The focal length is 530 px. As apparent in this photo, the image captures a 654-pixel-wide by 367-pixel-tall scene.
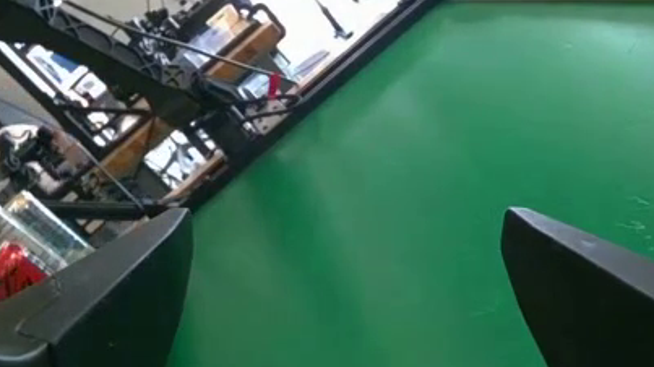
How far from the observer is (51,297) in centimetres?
6.8

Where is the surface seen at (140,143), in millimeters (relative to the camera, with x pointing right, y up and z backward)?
(-639, 137, -1781)

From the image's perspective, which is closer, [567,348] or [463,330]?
[567,348]

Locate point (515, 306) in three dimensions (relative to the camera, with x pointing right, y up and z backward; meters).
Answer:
(0.105, -0.068, -0.301)

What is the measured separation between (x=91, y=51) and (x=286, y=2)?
10.375 ft

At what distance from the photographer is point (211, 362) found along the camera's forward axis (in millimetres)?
451

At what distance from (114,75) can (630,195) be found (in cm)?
55.2

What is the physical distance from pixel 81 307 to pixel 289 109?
69.9 centimetres

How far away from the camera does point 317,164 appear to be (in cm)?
61.3

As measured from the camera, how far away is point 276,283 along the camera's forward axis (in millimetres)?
479

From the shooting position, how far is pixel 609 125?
35.7 cm

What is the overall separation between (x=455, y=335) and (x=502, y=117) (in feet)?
0.689

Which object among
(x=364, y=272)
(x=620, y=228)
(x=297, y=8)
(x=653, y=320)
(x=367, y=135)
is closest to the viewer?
(x=653, y=320)

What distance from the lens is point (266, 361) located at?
0.406 metres

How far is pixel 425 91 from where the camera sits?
575 mm

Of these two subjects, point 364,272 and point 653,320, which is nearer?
point 653,320

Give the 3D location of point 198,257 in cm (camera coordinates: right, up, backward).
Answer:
(-15.4, -8.8, -63.3)

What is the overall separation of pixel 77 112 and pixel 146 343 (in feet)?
6.792

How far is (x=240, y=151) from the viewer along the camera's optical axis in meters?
0.753

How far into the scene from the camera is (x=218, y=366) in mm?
440

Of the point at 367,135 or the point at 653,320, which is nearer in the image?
the point at 653,320

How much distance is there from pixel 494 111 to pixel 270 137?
37.2 centimetres

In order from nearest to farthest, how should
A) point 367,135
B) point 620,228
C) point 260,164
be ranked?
point 620,228 → point 367,135 → point 260,164
